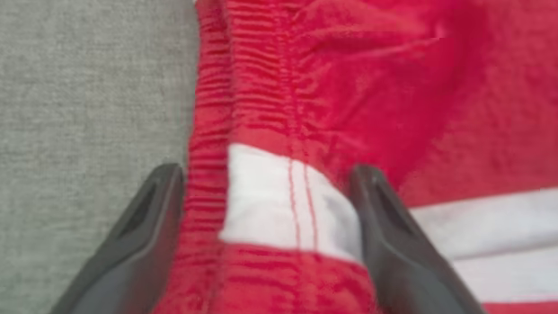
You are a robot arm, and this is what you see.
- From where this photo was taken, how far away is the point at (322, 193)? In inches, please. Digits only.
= 3.6
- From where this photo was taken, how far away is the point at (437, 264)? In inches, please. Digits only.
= 3.0
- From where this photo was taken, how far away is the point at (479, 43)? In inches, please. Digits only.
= 4.0
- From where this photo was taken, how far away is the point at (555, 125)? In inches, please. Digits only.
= 3.6
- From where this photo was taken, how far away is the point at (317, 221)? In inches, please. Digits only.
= 3.4
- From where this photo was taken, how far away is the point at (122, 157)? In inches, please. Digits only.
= 4.1
